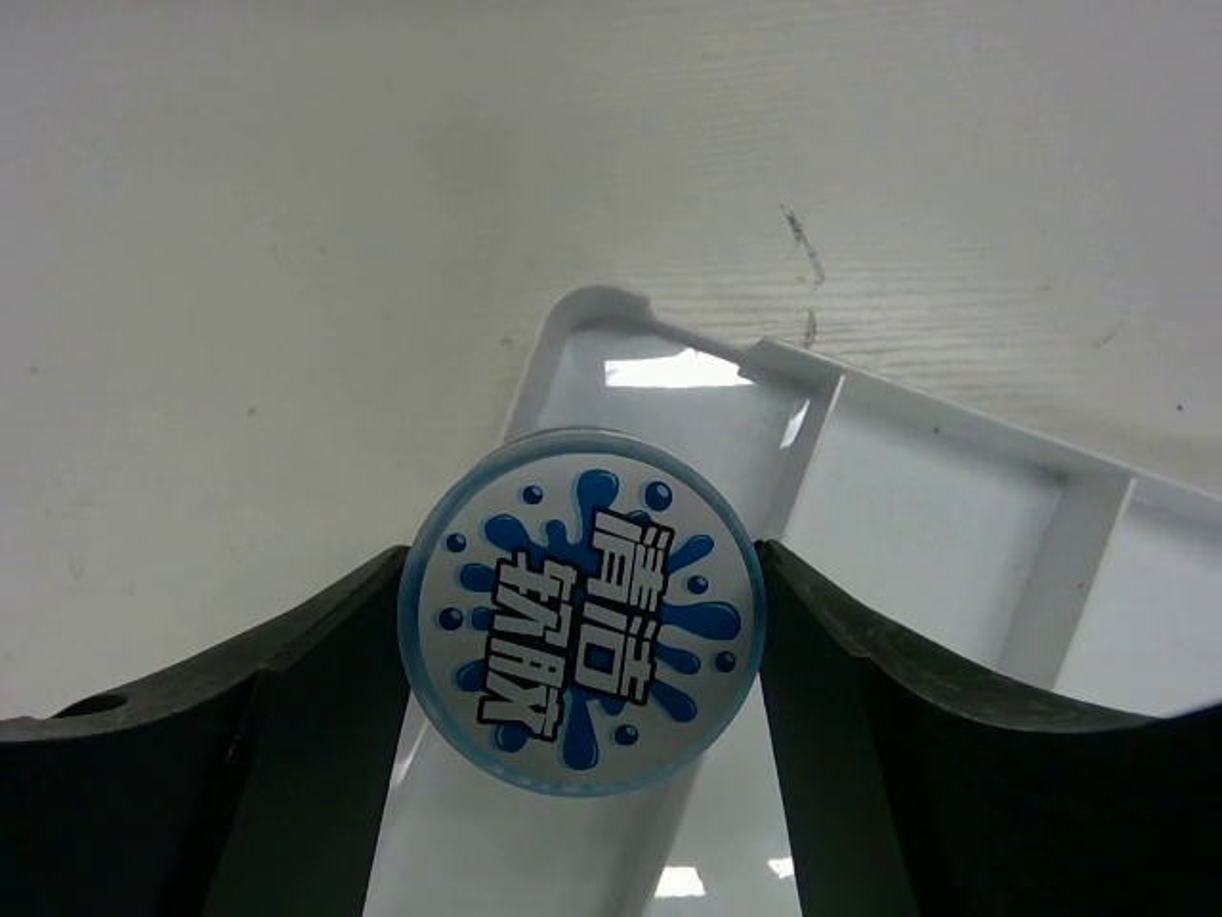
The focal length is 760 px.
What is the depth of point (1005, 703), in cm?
7.1
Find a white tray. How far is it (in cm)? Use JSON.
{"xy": [1051, 562], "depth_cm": 21.9}
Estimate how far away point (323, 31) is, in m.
0.246
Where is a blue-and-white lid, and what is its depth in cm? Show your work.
Pixel: (583, 587)
Opposite edges: (400, 612), (764, 612)
Apparent size = 764 - 400 = 364 px
Physical size ≈ 6.2 cm
Depth = focal length × physical size / apparent size = 760 × 6.2 / 364 = 12.9 cm
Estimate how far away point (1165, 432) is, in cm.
22.9
